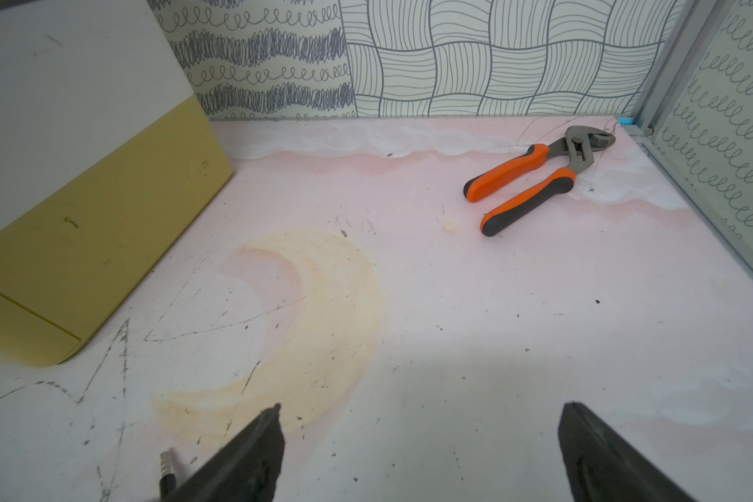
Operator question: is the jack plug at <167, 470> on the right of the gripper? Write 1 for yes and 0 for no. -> 0
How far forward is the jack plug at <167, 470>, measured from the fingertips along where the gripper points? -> 0.023 m
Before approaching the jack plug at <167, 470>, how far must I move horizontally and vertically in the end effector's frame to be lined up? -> left by 0.126 m and down by 0.070 m
